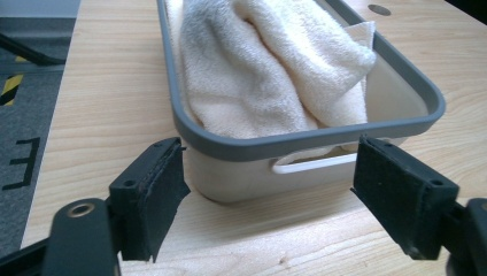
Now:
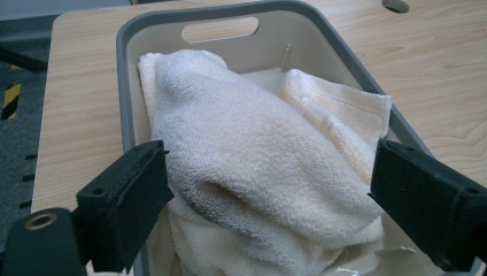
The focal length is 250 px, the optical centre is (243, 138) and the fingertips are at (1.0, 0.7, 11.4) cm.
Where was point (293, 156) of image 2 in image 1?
[299, 17]
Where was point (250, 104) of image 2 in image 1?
out of view
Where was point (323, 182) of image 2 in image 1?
[321, 35]
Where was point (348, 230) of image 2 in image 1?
[340, 79]
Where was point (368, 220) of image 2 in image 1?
[355, 73]
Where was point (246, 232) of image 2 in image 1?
[261, 65]
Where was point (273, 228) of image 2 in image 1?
[281, 67]
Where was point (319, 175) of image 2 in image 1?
[319, 30]
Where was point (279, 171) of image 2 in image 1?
[289, 20]
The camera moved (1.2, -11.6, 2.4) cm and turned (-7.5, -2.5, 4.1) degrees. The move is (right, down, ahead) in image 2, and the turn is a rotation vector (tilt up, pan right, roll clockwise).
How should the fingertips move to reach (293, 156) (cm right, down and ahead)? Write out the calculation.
Same point in image 1: (299, 17)
Lens distortion: small
With the camera's turn undone = (299, 17) rotated by (7.5, 2.5, -4.1) degrees = (305, -33)
Parallax in y = -33 − 156 = -189 px
Pixels from centre = -33 − 138 = -171 px
Depth = (focal length × move down − pixels from centre × move ahead) ÷ parallax = (250 × (-11.6) − (-171) × 2.4) ÷ (-189) = (-2900 − (-410.4)) ÷ (-189) = -2489.6 ÷ (-189) = 13.2 cm
Right of the camera = (x − centre x) × depth ÷ focal length = (293 − 243) × 13.2 ÷ 250 = 2.6 cm
Down from the camera = (y − centre y) × depth ÷ focal length = (156 − 138) × 13.2 ÷ 250 = 1.0 cm
From the fingertips = (right, down, depth) − fingertips = (2.6, 1.0, 13.2) − (1.0, 0.7, 11.4) = (1.6, 0.3, 1.8) cm
Between the fingers? no
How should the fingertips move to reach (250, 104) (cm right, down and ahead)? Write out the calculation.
Same point in image 1: out of view, so can't triangulate
Estimated depth ≈ 13.0 cm
Right of the camera = (x − centre x) × depth ÷ focal length = (250 − 243) × 13.0 ÷ 250 = 0.4 cm
Down from the camera = (y − centre y) × depth ÷ focal length = (104 − 138) × 13.0 ÷ 250 = -1.8 cm
From the fingertips = (right, down, depth) − fingertips = (0.4, -1.8, 13.0) − (1.0, 0.7, 11.4) = (-0.6, -2.5, 1.6) cm
Between the fingers? no
